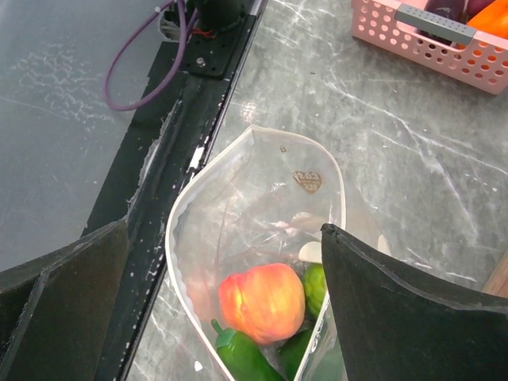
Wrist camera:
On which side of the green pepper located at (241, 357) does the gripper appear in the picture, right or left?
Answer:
left
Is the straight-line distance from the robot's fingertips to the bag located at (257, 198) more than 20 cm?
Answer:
Yep.
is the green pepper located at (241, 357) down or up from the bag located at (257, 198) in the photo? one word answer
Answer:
down
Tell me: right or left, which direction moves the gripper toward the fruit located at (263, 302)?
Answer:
right
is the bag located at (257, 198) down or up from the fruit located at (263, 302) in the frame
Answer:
up
